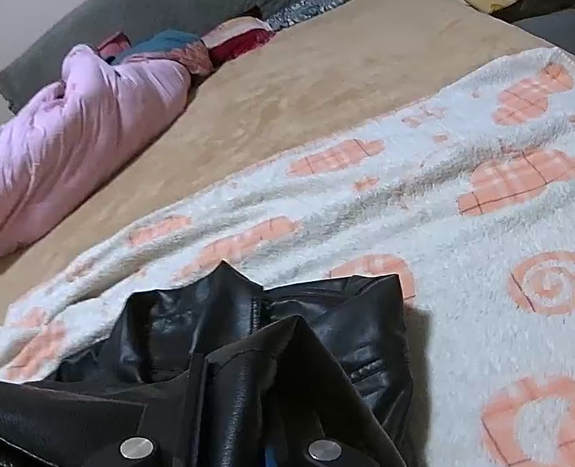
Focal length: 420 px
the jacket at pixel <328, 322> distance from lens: 0.294 metres.
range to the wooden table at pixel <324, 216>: Not found.
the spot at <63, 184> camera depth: 0.951 metres.
